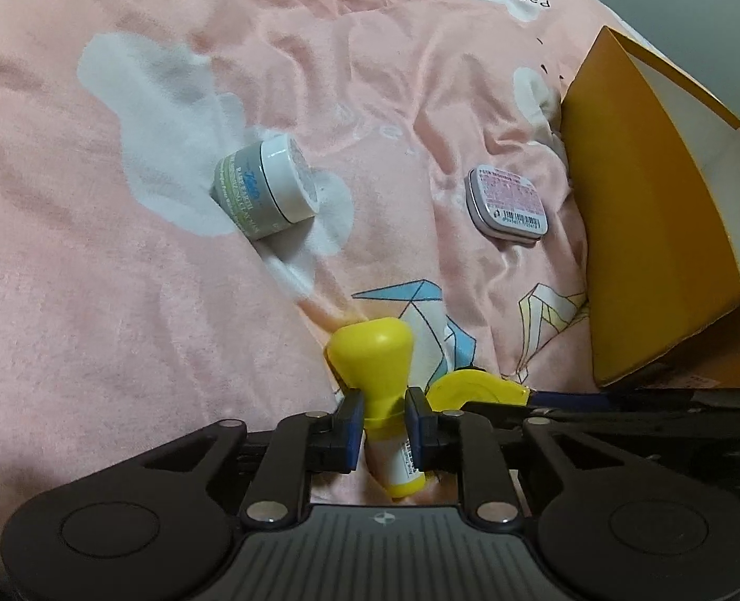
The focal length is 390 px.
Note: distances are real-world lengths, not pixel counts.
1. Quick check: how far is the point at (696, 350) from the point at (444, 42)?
Looks like 28.3 centimeters.
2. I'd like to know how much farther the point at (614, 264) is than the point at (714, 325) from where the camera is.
Estimated 8.8 centimeters.
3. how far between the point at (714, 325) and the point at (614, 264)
Just about 9.4 centimeters.
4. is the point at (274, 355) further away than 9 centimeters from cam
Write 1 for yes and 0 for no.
1
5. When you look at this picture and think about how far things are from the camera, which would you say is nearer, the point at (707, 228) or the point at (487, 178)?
The point at (707, 228) is closest.
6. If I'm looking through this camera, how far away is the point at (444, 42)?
The camera is 26.4 centimeters from the point at (444, 42).
